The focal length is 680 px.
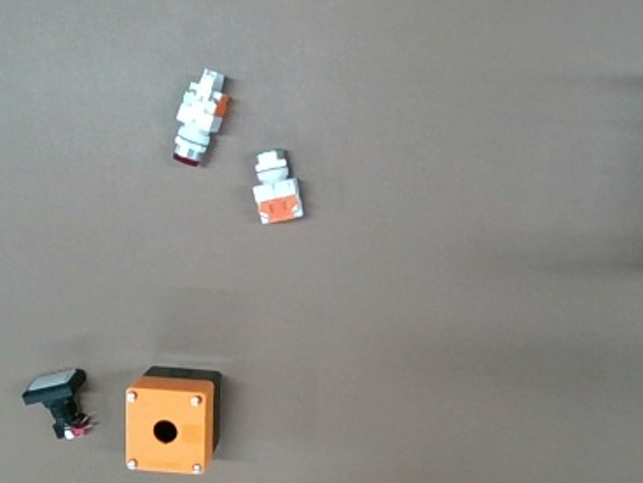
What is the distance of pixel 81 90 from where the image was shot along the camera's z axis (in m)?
0.62

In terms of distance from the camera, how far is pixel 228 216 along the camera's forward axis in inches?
24.80

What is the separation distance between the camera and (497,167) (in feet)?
1.99

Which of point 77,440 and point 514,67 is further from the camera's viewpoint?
point 77,440

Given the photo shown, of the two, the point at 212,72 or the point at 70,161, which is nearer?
the point at 212,72

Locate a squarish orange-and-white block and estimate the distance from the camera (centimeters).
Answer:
(278, 186), 59.6 centimeters

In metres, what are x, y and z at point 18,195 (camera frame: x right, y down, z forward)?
(-0.283, -0.043, 0.642)

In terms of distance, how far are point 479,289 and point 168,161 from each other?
30.9cm

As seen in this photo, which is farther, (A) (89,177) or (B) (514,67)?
(A) (89,177)

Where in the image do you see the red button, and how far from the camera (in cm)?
(200, 121), 58.6 cm

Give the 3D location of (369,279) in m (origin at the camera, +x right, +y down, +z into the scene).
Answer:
(0.045, 0.035, 0.627)

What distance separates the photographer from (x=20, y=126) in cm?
63.3

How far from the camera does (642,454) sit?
0.63 m

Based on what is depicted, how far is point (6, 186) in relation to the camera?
2.103ft

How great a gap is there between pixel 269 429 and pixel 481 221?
0.28 metres

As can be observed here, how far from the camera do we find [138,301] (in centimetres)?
64.7

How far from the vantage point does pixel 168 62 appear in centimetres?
61.6

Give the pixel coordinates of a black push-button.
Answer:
[58,399]

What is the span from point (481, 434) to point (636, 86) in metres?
0.35

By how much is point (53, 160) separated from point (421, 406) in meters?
0.41
